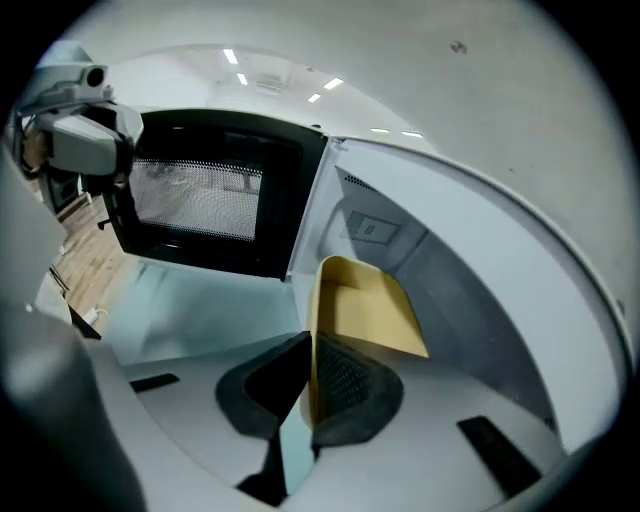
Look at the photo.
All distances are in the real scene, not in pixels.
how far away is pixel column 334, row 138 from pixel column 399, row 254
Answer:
27.8 centimeters
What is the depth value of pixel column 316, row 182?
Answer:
17.1 centimeters
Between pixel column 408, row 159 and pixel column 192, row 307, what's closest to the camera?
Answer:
pixel column 408, row 159
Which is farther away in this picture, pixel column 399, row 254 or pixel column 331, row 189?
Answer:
pixel column 399, row 254
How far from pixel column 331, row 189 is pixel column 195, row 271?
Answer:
26.3 centimeters
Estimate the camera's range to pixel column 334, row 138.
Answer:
13.9 centimeters
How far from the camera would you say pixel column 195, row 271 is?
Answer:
22.4 centimeters
